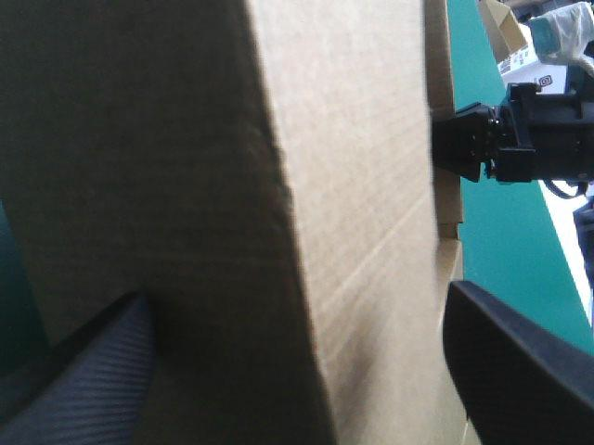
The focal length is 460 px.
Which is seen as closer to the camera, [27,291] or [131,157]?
[131,157]

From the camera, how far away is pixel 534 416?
80mm

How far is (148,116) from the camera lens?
10.4cm

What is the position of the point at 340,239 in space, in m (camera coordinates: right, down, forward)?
(0.012, 0.011, 0.120)

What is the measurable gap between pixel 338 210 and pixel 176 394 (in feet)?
0.219

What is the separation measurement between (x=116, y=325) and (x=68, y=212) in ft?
0.141

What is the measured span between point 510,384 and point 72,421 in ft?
0.262

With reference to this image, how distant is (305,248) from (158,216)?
0.037 m

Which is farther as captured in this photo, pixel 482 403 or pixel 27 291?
pixel 27 291

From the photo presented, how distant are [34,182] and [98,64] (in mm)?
43

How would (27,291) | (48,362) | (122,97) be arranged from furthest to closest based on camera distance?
(27,291) → (122,97) → (48,362)

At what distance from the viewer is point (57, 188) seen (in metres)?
0.124

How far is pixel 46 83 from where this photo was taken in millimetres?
115

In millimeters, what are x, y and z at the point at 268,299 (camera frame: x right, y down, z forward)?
(-6, 23, 104)

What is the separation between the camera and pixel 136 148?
10.8 cm

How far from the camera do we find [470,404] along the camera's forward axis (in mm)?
107

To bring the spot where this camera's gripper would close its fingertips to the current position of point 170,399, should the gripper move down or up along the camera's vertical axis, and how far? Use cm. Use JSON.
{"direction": "down", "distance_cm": 2.4}

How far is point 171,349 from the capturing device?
121mm

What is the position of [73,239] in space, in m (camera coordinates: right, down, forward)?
(-0.060, 0.011, 0.127)

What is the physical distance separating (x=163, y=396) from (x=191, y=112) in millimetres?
80

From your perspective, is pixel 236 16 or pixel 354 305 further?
pixel 354 305

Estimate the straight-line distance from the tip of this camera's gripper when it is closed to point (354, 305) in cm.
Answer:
1.7

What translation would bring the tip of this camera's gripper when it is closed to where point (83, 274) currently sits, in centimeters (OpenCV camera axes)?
(-6.0, -1.0, 1.0)

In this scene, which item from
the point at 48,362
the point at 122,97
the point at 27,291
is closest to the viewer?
the point at 48,362

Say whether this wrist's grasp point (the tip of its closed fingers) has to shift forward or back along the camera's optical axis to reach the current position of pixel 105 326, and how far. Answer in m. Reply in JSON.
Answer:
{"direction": "back", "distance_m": 0.024}

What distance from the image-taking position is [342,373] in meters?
0.118

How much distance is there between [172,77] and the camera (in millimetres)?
99
